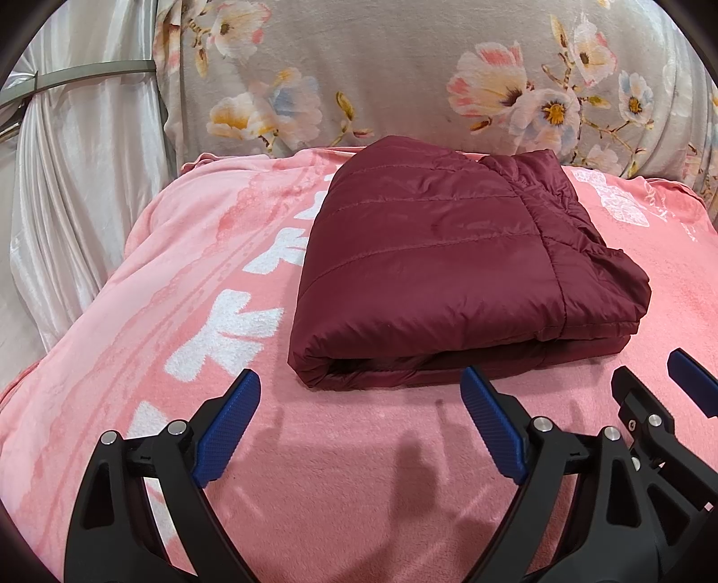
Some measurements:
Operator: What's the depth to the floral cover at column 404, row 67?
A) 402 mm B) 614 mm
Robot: A) 402 mm
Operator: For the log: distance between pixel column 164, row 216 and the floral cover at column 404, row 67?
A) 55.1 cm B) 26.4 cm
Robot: A) 55.1 cm
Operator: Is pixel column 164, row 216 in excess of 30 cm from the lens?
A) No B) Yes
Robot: B) Yes
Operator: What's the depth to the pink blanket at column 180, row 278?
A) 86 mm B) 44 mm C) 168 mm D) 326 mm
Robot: D) 326 mm
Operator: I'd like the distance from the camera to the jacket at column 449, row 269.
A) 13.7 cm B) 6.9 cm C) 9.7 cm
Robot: A) 13.7 cm
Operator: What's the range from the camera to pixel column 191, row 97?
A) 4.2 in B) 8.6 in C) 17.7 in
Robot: C) 17.7 in
